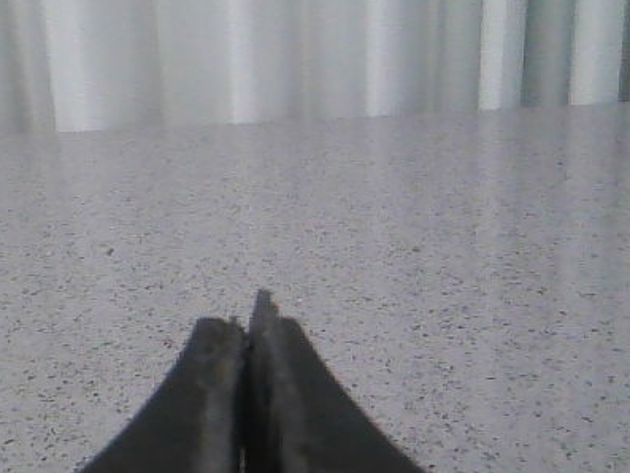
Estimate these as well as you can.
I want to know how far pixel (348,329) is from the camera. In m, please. I'd estimate 0.355 m.
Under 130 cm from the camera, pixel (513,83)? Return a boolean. true
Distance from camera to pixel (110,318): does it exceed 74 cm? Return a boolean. false
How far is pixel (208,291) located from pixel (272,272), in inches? approx 1.5 in
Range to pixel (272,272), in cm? About 41.4 cm.
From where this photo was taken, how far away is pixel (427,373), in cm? Its depth is about 32.0 cm.
